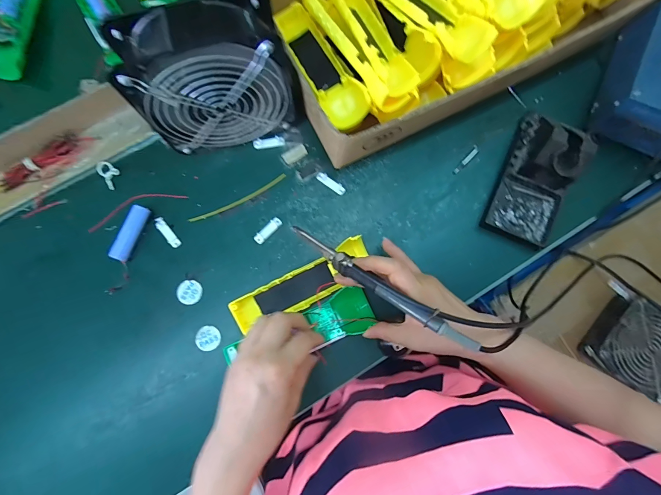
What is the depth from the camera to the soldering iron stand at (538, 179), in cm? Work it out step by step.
Edge pixels: (563, 123), (517, 240)
Real size across the line of sight ≈ 14.0 cm
Size in the image = sqrt((563 - 517)^2 + (240 - 123)^2) = 126 px
Focal length ≈ 330 px
Depth = focal length * real size / size in the image = 330 * 14.0 / 126 = 36.7 cm
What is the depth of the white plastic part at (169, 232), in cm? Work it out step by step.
Edge pixels: (155, 218), (178, 247)
Real size across the line of sight ≈ 4.4 cm
Size in the image = sqrt((178 - 155)^2 + (247 - 218)^2) = 37 px
Depth = focal length * real size / size in the image = 330 * 4.4 / 37 = 39.2 cm
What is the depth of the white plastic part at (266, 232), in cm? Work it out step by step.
Edge pixels: (255, 242), (280, 219)
Real size across the line of sight ≈ 4.0 cm
Size in the image = sqrt((280 - 255)^2 + (242 - 219)^2) = 34 px
Depth = focal length * real size / size in the image = 330 * 4.0 / 34 = 38.8 cm
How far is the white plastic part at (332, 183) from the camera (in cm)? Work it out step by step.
Edge pixels: (317, 173), (344, 193)
Real size across the line of sight ≈ 4.1 cm
Size in the image = sqrt((344 - 317)^2 + (193 - 173)^2) = 34 px
Depth = focal length * real size / size in the image = 330 * 4.1 / 34 = 39.8 cm
